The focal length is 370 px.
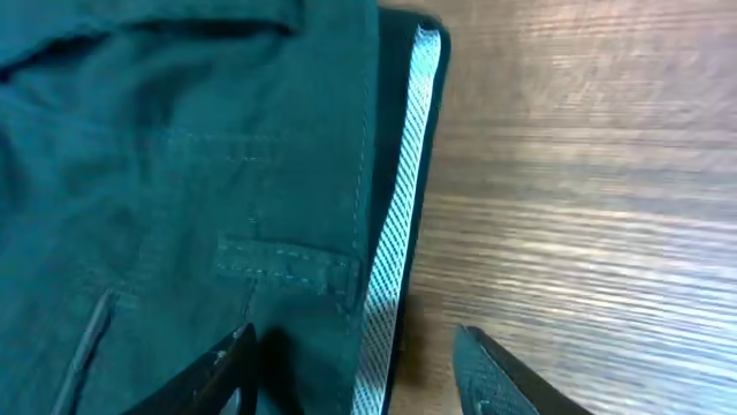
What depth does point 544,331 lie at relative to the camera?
0.11 m

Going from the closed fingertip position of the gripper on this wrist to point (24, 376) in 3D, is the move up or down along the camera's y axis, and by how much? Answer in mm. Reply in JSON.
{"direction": "down", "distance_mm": 23}

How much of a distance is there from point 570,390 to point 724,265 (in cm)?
5.4

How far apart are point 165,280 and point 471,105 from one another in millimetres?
119

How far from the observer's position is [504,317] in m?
0.12

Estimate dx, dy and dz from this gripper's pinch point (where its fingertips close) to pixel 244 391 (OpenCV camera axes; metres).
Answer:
(-0.027, 0.006, -0.012)

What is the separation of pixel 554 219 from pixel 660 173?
32 millimetres

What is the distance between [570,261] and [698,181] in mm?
42

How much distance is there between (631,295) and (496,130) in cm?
6.4

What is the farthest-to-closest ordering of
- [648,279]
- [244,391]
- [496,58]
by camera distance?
[496,58] > [648,279] > [244,391]

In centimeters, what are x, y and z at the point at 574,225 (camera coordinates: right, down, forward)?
(6.5, 0.6, 11.5)

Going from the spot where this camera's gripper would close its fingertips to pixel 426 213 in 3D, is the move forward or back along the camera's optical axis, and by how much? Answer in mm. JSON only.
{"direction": "forward", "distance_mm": 35}

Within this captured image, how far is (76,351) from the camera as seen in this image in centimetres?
12.2

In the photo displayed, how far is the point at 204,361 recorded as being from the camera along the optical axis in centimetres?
7.0

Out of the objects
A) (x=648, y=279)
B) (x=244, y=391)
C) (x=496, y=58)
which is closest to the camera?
(x=244, y=391)

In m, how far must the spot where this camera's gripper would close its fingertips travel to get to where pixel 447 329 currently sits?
0.04

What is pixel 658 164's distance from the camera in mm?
111

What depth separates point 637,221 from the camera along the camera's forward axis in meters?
0.11

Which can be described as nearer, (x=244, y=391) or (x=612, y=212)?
(x=244, y=391)

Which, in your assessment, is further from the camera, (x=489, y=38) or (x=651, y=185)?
(x=489, y=38)

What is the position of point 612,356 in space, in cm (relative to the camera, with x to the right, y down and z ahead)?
(7.0, 4.3, 10.5)

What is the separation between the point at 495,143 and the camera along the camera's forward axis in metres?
0.13

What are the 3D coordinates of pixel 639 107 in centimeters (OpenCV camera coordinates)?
(8.6, -3.1, 11.5)

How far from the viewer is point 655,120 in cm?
11.3

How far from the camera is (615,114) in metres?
0.12

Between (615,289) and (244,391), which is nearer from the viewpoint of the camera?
(244,391)
